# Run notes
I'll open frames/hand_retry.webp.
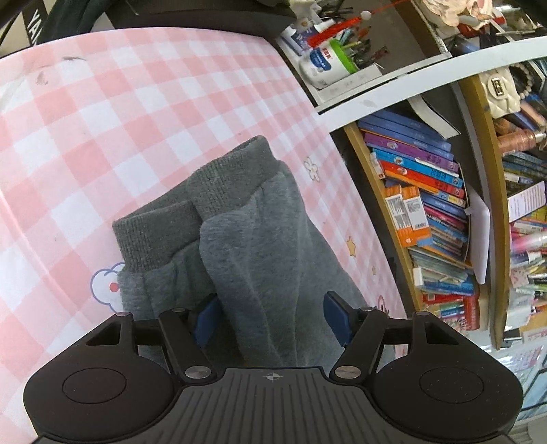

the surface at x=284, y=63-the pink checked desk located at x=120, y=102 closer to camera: pink checked desk located at x=120, y=102
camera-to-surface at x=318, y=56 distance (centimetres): 42.3
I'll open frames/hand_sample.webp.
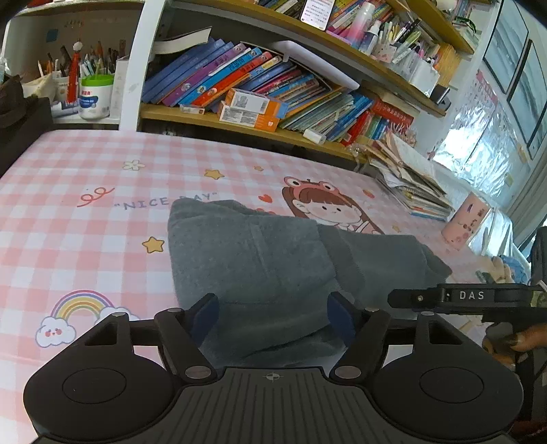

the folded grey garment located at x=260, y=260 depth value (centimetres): 22.8
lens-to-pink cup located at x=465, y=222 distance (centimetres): 57.3
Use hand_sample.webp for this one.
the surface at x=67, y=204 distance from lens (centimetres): 25.1
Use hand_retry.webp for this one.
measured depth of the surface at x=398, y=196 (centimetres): 51.2
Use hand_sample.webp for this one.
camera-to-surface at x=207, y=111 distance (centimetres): 56.7
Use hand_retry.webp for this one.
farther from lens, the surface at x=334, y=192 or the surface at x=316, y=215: surface at x=334, y=192
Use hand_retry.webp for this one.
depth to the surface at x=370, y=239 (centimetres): 50.1
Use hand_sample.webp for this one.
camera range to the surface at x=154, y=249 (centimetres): 26.1
